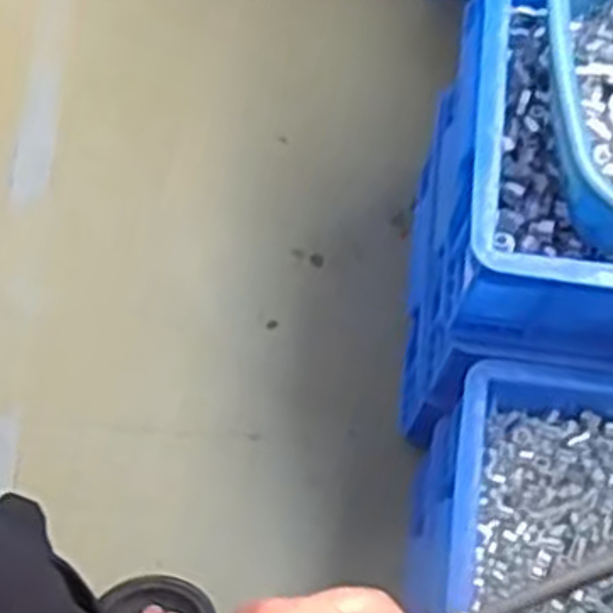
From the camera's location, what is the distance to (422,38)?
115.8 centimetres

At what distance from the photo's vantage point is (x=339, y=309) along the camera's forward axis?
1.021 m

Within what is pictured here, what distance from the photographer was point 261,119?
1.097 metres

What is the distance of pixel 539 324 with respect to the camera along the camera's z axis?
764 mm

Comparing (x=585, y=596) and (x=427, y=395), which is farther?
(x=427, y=395)

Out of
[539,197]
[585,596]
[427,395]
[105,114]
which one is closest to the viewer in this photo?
[585,596]

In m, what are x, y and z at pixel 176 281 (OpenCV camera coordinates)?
(-0.124, -0.023, 1.017)

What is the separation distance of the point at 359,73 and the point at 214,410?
0.391 meters

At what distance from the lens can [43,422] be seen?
93.2cm

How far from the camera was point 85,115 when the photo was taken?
1.084 metres

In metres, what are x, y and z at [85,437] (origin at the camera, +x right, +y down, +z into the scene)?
(-0.197, 0.116, 0.929)

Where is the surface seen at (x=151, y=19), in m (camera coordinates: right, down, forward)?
(-0.165, -0.297, 1.153)

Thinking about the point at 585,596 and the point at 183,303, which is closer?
the point at 585,596

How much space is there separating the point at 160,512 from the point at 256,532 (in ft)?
0.291

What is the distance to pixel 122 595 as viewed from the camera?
80.5 centimetres

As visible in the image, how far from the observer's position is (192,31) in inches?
45.29

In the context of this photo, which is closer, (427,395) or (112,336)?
(427,395)

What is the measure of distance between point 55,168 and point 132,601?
1.508 feet

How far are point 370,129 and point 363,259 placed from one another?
13.9 cm

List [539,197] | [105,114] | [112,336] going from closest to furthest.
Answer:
[539,197], [112,336], [105,114]

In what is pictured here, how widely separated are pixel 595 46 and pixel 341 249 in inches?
12.18

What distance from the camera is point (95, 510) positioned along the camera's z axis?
0.901 m
